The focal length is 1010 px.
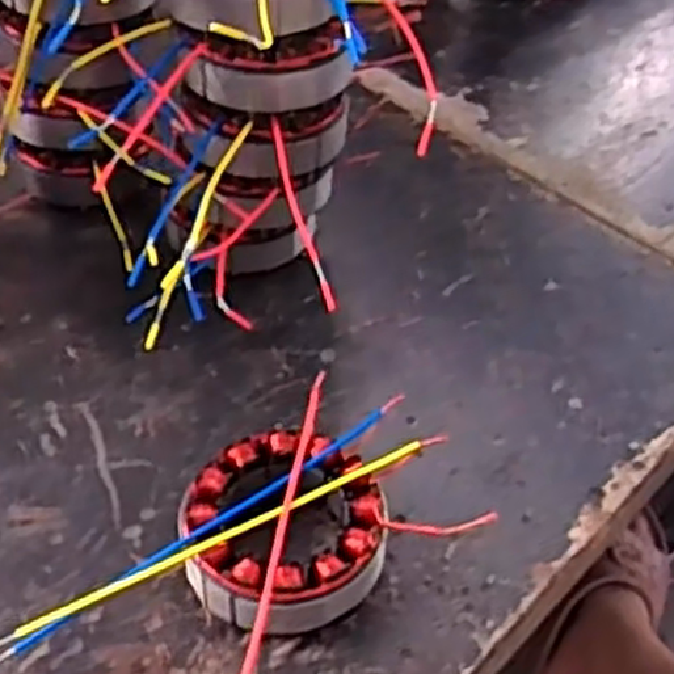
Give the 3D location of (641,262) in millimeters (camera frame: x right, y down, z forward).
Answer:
(187, -45, 610)

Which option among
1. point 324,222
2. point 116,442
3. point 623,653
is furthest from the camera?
point 623,653

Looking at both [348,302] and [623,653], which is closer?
[348,302]

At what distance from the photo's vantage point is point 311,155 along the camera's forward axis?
521mm

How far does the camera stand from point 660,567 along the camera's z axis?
843mm

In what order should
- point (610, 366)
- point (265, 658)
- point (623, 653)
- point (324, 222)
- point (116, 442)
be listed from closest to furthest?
point (265, 658) → point (116, 442) → point (610, 366) → point (324, 222) → point (623, 653)

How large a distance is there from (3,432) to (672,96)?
538 mm

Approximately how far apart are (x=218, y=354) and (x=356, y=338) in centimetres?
7.5

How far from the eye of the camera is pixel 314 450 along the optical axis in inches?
18.20

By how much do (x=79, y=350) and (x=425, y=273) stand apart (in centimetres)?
20.0

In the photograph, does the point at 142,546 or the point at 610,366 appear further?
the point at 610,366

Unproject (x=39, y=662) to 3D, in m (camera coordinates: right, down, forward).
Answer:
(-0.120, 0.132, 0.423)

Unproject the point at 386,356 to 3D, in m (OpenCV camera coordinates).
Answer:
(0.027, 0.010, 0.554)

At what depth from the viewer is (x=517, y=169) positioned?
26.43 inches

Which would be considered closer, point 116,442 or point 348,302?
point 116,442

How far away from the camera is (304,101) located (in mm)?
504

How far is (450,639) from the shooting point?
1.430 ft

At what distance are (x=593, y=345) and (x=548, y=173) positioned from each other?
0.497ft

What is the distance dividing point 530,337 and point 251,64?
21.9 cm

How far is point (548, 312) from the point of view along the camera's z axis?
23.11 inches

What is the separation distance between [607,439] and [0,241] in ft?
1.199

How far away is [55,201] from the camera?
623 millimetres

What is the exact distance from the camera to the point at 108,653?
42.8 centimetres
